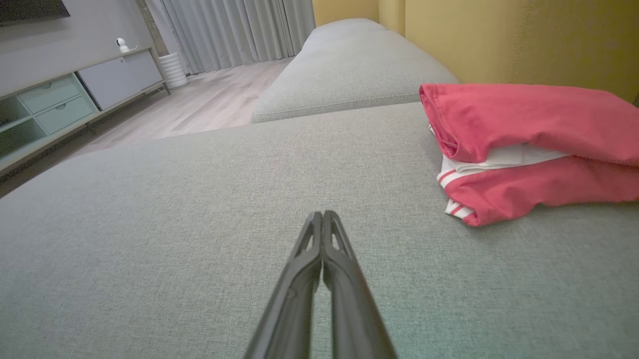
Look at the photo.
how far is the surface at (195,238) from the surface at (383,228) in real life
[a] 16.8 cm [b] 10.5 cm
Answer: [a]
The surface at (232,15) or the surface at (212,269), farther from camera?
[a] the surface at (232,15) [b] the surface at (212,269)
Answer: [a]
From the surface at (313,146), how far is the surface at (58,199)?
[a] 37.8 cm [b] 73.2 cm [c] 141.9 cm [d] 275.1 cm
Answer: [a]
